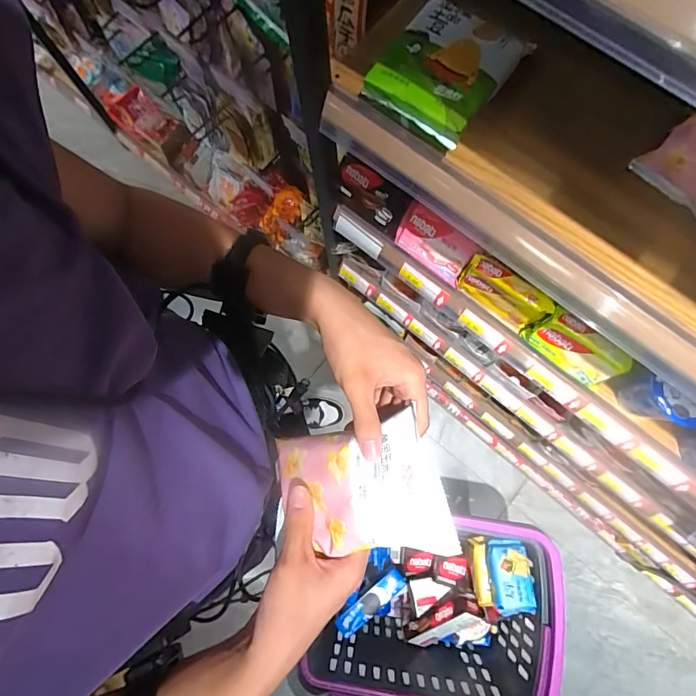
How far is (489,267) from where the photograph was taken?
602mm

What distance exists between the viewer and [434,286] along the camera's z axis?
0.699 meters

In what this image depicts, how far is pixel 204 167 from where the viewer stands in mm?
1477

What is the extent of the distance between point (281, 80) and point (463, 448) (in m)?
1.233

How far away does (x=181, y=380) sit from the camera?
0.354 metres

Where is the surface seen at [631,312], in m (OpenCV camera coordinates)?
(0.288, -0.036, 0.430)

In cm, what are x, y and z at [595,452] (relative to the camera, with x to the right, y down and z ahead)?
(48.1, 20.4, 82.3)

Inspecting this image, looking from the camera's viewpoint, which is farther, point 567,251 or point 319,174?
point 319,174

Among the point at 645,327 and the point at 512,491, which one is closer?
the point at 645,327

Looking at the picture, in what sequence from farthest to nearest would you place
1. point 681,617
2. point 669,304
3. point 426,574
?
point 681,617, point 426,574, point 669,304

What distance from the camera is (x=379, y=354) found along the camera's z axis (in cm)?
34.3

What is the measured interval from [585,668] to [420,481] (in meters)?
1.511

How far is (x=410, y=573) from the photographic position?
117.8 centimetres

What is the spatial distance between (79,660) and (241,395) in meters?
0.240

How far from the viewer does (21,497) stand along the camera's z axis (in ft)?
0.643

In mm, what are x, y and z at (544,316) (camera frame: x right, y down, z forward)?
(279, -44, 600)

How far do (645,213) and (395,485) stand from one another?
37.9 cm

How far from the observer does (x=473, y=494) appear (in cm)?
141.9

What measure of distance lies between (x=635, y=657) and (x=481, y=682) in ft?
2.225

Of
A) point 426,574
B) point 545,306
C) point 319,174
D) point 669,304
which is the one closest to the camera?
point 669,304

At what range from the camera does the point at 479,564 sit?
1046 millimetres

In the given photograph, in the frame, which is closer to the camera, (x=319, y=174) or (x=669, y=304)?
(x=669, y=304)

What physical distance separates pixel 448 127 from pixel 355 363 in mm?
257
